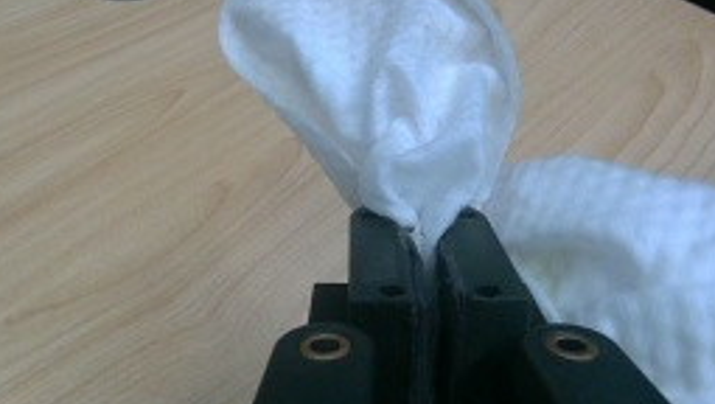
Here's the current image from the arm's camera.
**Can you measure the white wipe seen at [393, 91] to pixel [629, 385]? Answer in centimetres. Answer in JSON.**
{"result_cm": 6.8}

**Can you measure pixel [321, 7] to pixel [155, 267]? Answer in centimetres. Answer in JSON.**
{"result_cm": 14.0}

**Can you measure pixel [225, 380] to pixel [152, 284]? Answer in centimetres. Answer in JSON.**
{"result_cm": 4.9}

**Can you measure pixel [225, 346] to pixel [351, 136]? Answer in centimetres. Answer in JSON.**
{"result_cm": 12.5}

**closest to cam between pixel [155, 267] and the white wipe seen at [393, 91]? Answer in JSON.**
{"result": "white wipe seen at [393, 91]"}

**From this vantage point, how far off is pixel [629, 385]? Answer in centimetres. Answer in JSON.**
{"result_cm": 6.4}

